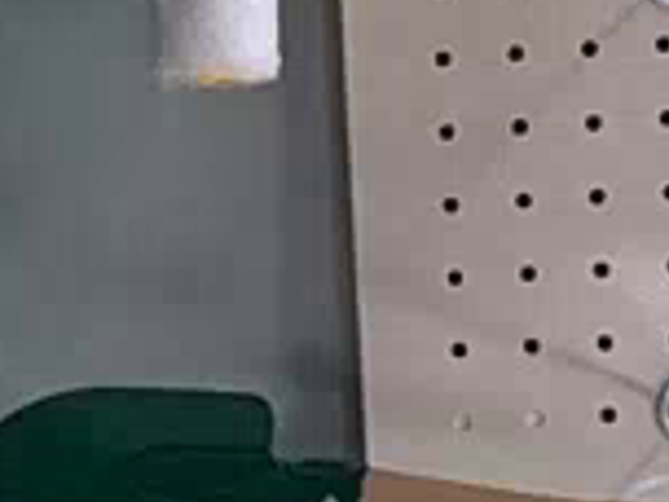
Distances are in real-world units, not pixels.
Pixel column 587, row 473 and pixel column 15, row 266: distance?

approximately 26.6 cm

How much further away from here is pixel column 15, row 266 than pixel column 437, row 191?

approximately 7.1 cm

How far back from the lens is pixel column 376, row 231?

approximately 38.3 cm

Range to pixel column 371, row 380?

approximately 38.7 cm

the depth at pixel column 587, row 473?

approximately 37.2 cm

